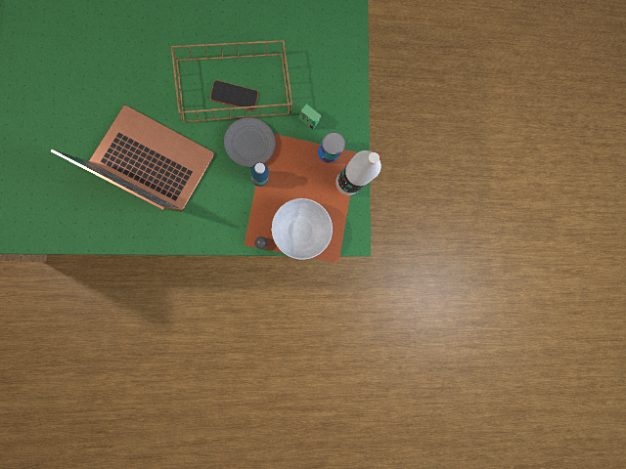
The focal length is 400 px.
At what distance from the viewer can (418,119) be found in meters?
2.330

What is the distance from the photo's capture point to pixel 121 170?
1264 mm

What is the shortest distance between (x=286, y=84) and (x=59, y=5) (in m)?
0.775

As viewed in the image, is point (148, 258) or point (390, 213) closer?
point (148, 258)

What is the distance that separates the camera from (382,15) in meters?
2.359

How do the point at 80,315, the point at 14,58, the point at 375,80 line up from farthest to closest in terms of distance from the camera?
the point at 375,80 > the point at 80,315 > the point at 14,58

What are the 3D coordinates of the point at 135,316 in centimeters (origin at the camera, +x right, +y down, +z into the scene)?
(-90.5, 41.7, 202.3)

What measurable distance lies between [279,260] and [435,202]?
0.964 meters

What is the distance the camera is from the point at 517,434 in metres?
2.243

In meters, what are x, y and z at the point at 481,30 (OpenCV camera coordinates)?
(1.038, -1.255, 2.440)

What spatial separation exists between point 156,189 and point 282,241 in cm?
43.5

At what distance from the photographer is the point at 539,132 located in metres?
2.432

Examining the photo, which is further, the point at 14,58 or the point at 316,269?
the point at 316,269

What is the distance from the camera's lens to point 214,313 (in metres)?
2.077

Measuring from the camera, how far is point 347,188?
1281 mm

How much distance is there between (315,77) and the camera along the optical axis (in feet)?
4.571

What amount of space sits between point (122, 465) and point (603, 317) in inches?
109.72
